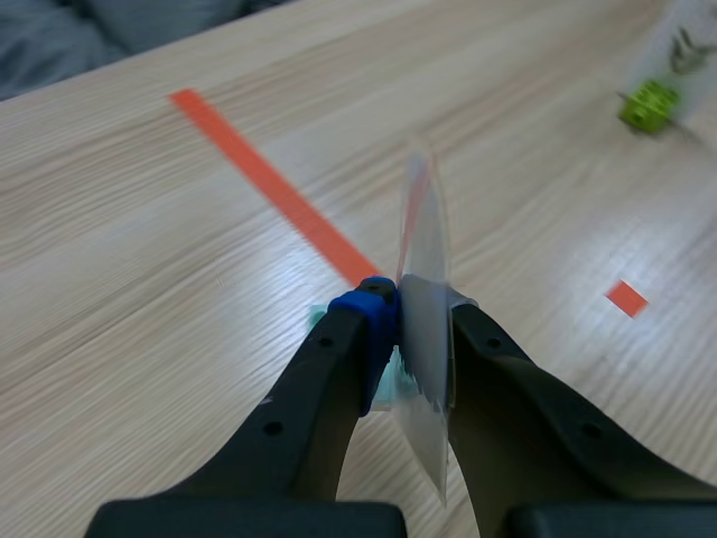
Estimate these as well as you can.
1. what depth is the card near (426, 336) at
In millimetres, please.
106 mm
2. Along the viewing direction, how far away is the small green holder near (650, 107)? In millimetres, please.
335 mm
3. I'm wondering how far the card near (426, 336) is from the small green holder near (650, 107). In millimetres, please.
340 mm
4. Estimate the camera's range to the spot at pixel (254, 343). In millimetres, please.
235 mm
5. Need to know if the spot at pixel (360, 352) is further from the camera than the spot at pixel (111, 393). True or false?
False
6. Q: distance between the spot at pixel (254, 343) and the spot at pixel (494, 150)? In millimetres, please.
221 mm
